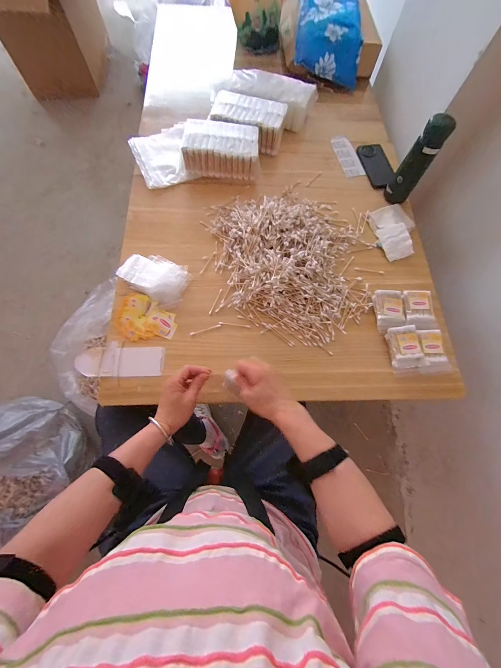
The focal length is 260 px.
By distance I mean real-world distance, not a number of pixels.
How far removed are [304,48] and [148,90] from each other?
0.515m

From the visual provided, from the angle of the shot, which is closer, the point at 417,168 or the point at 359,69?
the point at 417,168

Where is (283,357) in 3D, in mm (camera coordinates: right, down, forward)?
(70, 51, 555)

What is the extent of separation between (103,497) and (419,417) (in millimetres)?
854

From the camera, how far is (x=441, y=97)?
2.517ft

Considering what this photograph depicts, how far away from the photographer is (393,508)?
0.833 m

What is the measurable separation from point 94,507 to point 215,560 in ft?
0.701

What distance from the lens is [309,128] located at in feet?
2.514

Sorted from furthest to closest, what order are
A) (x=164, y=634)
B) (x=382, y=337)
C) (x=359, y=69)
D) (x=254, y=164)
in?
(x=359, y=69) → (x=254, y=164) → (x=382, y=337) → (x=164, y=634)

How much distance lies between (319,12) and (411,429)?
1329 millimetres

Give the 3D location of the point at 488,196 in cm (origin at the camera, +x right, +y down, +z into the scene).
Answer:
(56.5, -32.5, 61.4)

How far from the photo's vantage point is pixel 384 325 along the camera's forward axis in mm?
546

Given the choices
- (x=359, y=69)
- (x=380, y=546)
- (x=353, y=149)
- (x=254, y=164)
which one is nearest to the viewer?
(x=380, y=546)

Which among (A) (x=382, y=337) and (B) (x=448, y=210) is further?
(B) (x=448, y=210)

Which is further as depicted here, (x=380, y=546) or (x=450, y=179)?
(x=450, y=179)

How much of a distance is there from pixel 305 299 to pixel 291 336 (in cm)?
8.5

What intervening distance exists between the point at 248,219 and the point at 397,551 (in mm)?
609

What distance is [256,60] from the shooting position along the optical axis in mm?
894

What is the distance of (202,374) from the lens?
46.2 centimetres

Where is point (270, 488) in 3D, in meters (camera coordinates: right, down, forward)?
(0.035, 0.262, 0.439)

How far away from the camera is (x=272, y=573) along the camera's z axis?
209 mm

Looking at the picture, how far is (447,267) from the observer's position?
2.323ft

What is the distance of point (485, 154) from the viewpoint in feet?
1.983
